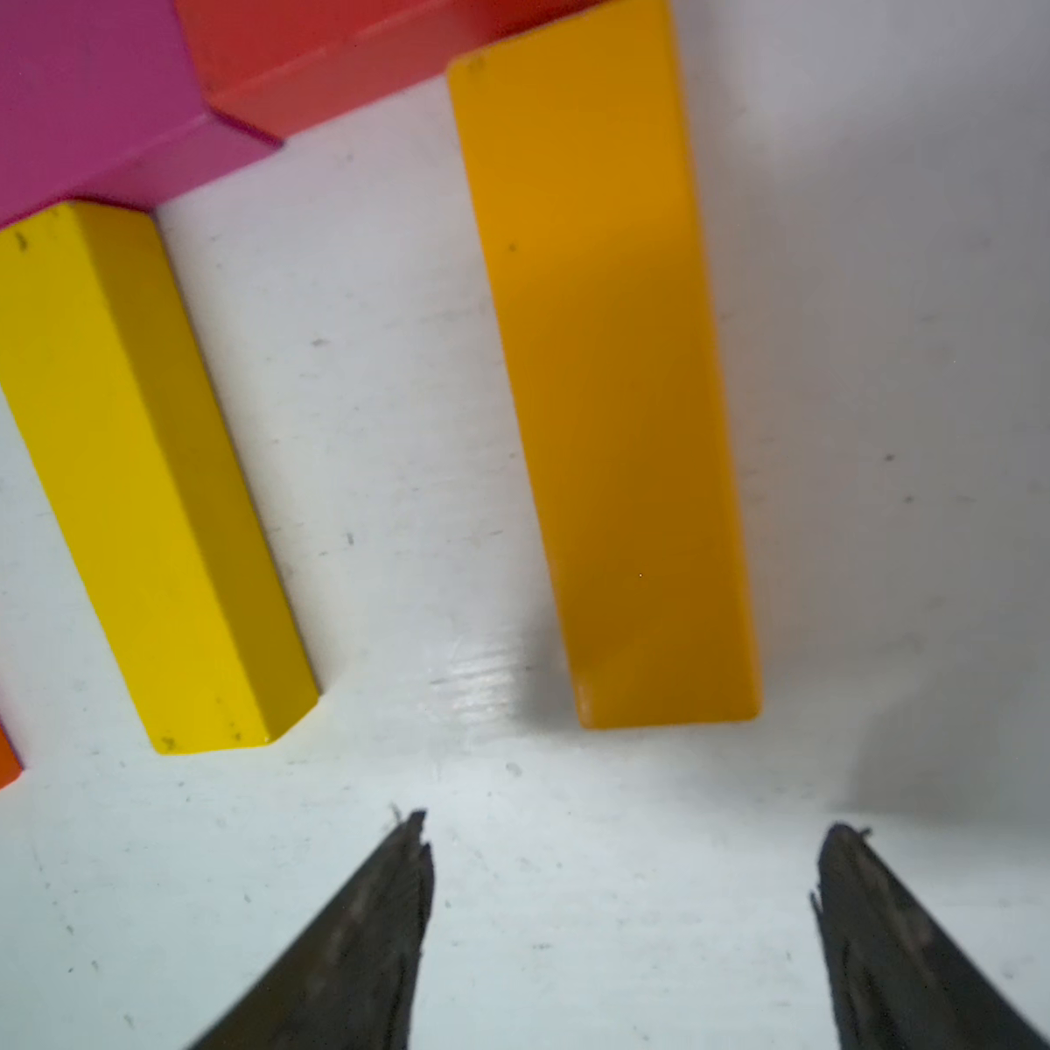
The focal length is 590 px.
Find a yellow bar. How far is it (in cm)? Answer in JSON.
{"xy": [568, 100], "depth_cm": 7.7}
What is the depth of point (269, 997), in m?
0.064
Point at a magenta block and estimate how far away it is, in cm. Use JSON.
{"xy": [38, 103], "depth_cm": 9.0}
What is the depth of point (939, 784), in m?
0.106
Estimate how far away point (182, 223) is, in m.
0.105
